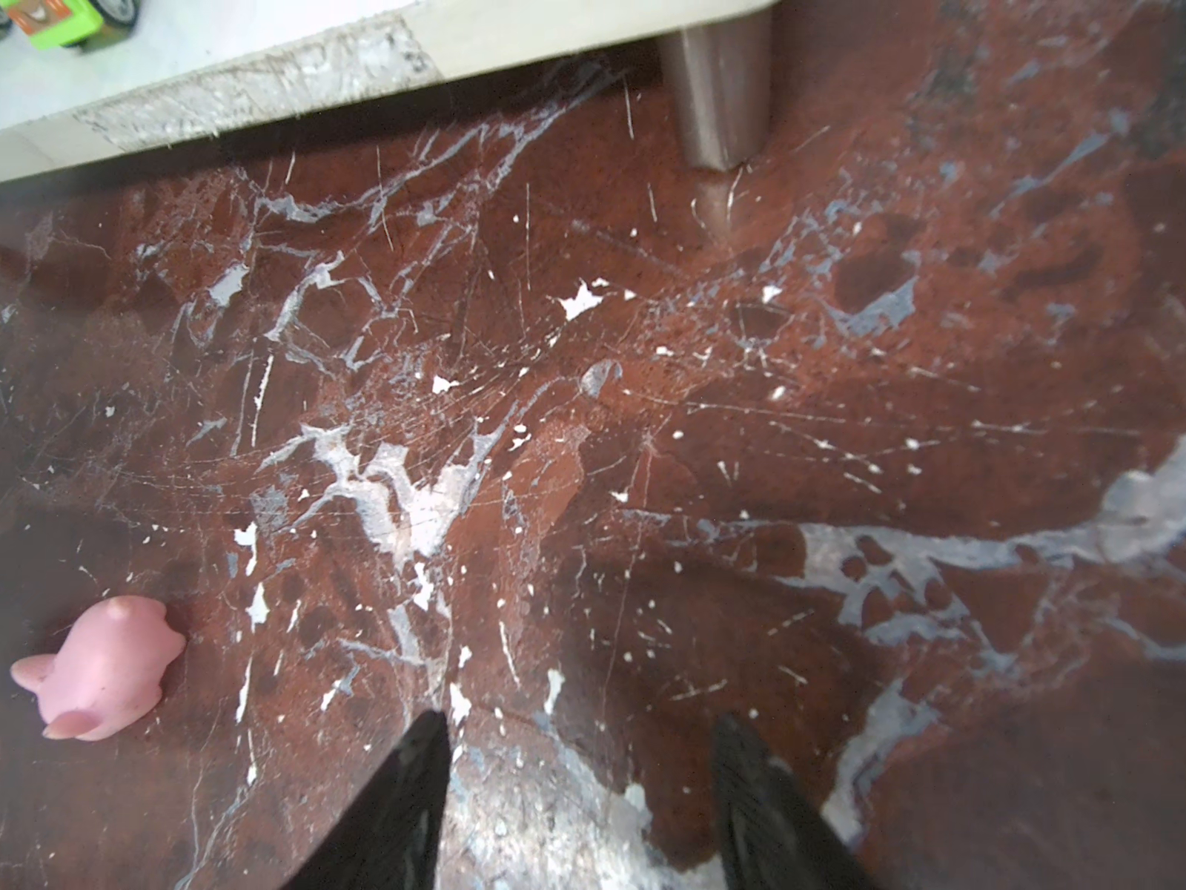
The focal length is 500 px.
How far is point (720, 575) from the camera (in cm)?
12.0
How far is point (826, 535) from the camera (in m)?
0.113
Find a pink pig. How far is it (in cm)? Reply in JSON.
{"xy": [95, 684], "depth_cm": 15.7}
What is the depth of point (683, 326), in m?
0.134
